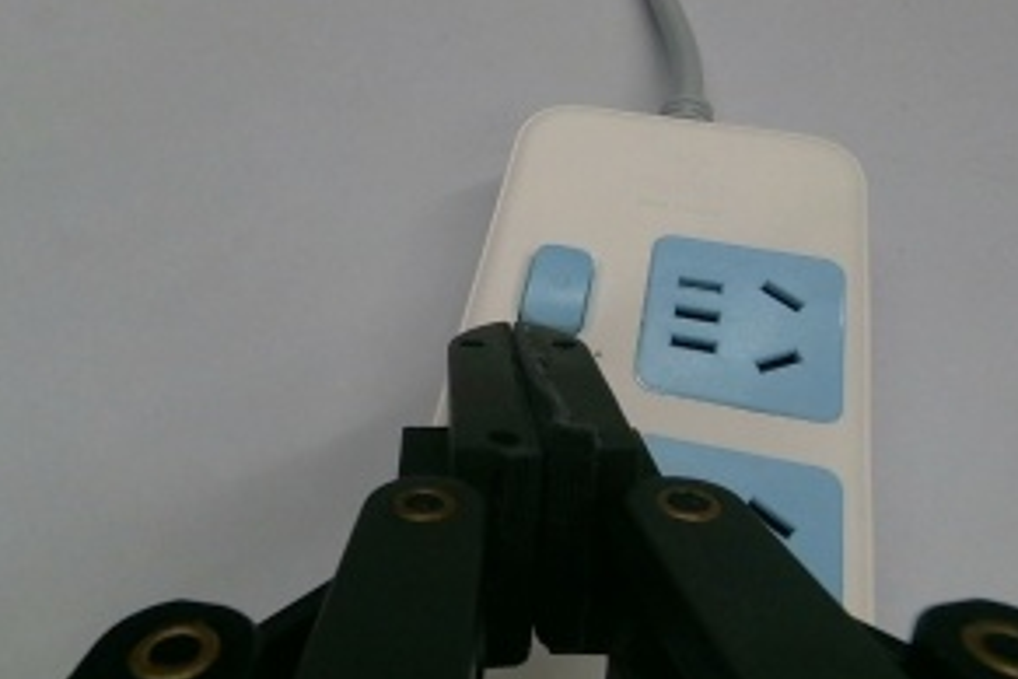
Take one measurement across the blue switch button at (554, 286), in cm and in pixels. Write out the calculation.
True size ≈ 1.1 cm
Endpoints: (530, 280), (588, 294)
Size in the image = √((588 − 530)² + (294 − 280)²) = 60 px
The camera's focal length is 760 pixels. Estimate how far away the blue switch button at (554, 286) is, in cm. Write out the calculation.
Depth = focal length × true size ÷ size in the image = 760 × 1.1 ÷ 60 = 13.9 cm
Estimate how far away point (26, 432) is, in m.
0.168
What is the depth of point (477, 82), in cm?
21.0
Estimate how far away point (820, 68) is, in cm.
20.4
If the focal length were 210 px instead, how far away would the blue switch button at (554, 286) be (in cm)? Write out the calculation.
Depth = focal length × true size ÷ size in the image = 210 × 1.1 ÷ 60 = 3.9 cm
